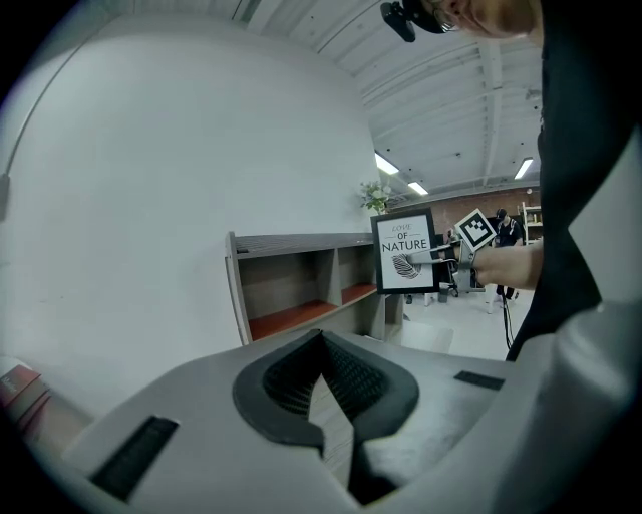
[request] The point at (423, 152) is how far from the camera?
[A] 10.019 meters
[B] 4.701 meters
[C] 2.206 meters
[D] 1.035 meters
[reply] [C]
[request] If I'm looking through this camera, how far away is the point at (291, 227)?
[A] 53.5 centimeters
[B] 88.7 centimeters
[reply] [A]
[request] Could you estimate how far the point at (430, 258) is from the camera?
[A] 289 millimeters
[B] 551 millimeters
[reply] [A]
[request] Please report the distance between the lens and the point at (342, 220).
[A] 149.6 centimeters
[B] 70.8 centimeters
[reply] [B]
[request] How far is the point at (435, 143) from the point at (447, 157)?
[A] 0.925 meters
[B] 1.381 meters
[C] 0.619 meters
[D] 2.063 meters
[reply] [C]
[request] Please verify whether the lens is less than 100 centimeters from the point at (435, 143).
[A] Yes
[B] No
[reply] [B]
